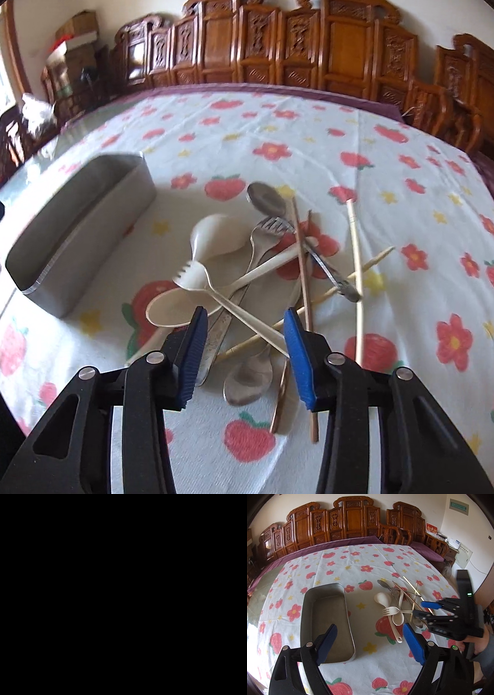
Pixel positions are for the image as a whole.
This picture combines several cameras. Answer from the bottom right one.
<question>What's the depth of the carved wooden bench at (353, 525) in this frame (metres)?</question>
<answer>0.932 metres.</answer>
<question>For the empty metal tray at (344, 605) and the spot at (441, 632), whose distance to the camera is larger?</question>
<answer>The empty metal tray at (344, 605).</answer>
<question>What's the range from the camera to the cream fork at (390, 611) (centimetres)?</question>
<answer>25.4 centimetres.</answer>
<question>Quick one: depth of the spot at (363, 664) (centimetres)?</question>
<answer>18.2 centimetres.</answer>
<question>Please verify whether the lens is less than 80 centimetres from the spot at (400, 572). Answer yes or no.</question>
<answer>Yes.</answer>
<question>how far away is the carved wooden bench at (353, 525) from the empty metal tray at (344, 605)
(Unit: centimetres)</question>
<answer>117.4 centimetres.</answer>
